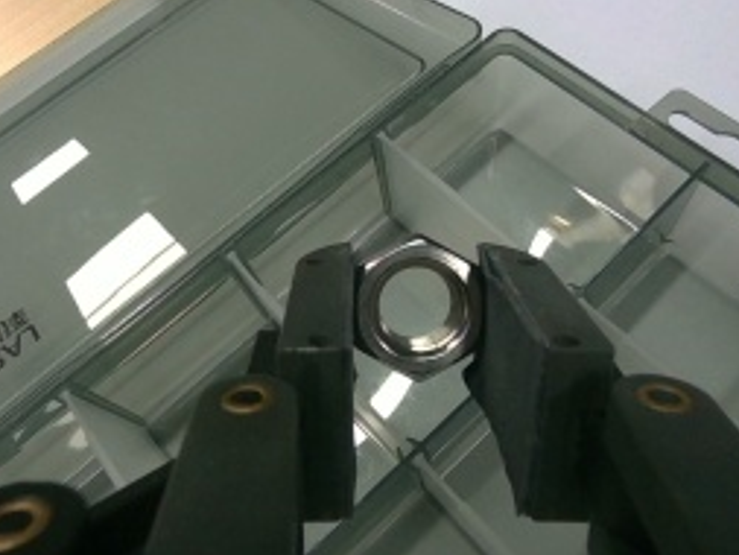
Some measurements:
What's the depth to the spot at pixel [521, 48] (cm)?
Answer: Looks like 17.0 cm.
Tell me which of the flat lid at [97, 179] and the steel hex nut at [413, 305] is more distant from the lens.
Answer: The flat lid is deeper.
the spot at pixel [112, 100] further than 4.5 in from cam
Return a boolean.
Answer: True
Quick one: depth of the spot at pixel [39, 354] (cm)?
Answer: Its depth is about 17.0 cm.
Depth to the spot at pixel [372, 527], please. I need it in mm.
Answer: The depth is 159 mm.
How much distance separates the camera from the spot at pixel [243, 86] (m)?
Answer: Around 0.222 m.
